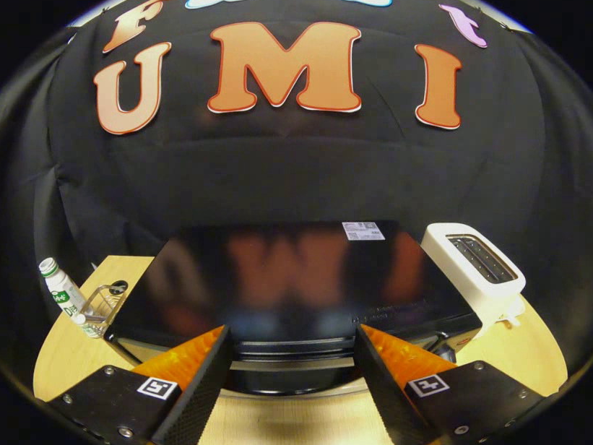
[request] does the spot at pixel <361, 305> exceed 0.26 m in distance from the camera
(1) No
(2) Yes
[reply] 1
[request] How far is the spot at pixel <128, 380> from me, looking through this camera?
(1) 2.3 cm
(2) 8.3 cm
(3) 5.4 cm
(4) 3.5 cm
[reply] 3
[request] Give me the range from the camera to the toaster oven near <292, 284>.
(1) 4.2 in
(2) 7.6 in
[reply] 2
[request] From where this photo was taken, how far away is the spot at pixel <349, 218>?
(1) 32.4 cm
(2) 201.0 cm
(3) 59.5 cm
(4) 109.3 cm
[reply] 3
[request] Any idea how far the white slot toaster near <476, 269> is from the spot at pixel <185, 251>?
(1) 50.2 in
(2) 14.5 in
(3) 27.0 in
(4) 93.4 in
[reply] 2
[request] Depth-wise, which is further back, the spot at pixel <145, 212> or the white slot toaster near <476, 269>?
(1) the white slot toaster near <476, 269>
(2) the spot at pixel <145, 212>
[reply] 2
